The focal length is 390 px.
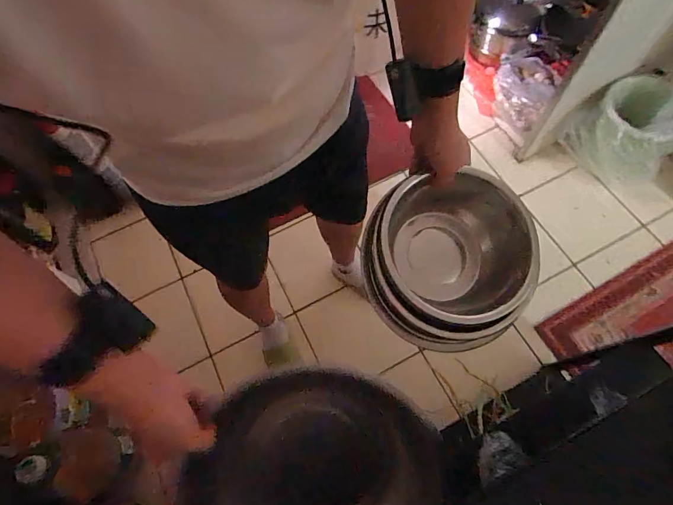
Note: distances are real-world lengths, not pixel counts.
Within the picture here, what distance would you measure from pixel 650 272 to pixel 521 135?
65.6 centimetres

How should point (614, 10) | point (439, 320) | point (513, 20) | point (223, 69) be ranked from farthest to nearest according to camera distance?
1. point (513, 20)
2. point (614, 10)
3. point (439, 320)
4. point (223, 69)

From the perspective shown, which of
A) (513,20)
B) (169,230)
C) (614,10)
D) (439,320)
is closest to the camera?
(439,320)

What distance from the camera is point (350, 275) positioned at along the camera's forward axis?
48.31 inches

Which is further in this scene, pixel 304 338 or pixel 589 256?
pixel 589 256

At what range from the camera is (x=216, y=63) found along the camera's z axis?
242 millimetres

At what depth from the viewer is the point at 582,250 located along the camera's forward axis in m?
1.505

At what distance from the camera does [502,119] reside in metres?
1.481

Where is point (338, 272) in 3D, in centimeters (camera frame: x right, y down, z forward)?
(0.7, 6.7, 125.6)

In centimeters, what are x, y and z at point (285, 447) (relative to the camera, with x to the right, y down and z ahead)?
(-7.6, 29.4, 58.2)

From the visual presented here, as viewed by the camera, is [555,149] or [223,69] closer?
[223,69]

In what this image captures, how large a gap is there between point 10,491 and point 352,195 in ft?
3.039

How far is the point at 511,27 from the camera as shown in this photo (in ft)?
4.801

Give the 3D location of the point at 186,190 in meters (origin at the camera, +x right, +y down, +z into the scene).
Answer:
(-0.196, -0.081, 0.505)

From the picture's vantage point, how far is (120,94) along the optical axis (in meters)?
0.231

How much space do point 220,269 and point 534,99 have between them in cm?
134.8

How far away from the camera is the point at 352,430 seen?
582 millimetres

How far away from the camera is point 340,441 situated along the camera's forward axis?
580 mm

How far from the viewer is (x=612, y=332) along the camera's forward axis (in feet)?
4.184

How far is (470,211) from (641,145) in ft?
3.492

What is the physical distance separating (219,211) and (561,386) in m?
0.963

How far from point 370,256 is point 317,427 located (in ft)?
0.897

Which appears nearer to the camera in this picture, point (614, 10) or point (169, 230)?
point (169, 230)
